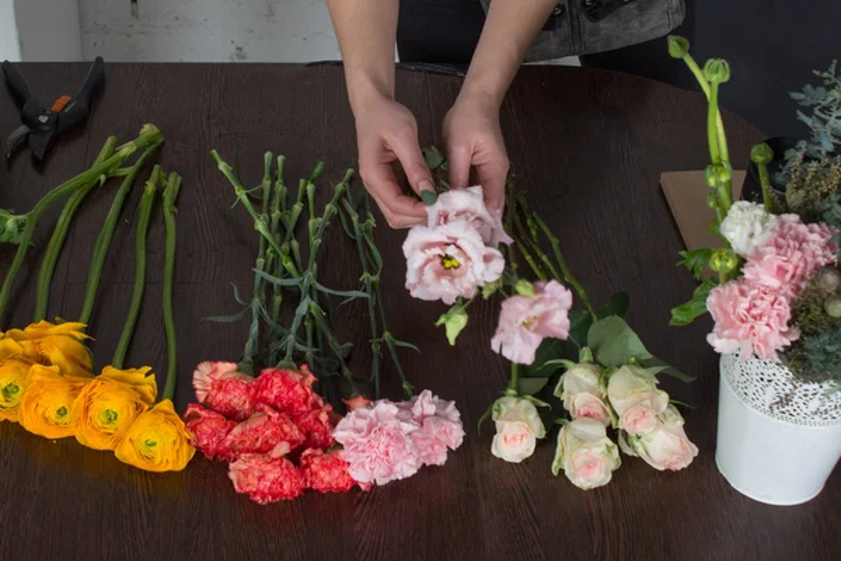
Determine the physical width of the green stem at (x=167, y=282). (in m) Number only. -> 0.01
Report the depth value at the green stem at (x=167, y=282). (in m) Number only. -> 1.68
